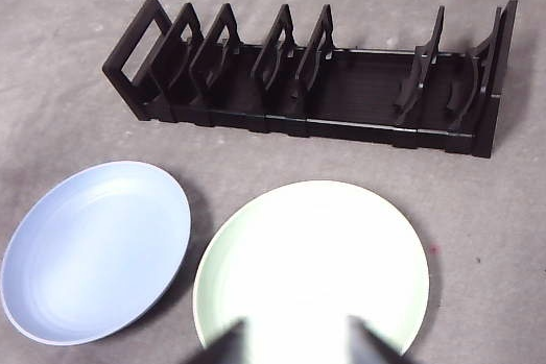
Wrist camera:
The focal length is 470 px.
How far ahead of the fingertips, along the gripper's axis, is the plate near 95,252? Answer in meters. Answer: About 0.329 m, forward only.
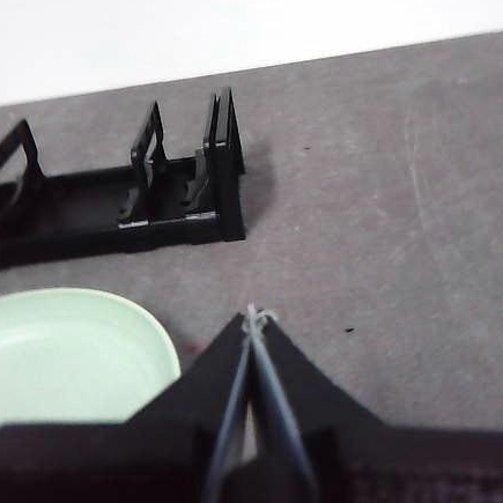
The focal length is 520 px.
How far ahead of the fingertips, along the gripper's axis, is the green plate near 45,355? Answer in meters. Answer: About 0.146 m, forward only.
